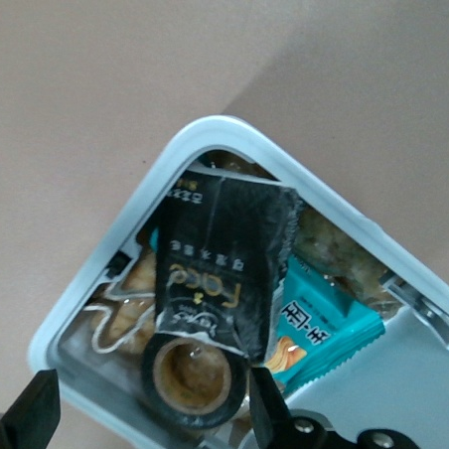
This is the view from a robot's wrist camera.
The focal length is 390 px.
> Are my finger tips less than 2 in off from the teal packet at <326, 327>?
No
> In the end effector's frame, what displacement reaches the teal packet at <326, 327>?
Right 3.0 in, up 0.8 in, forward 0.2 in
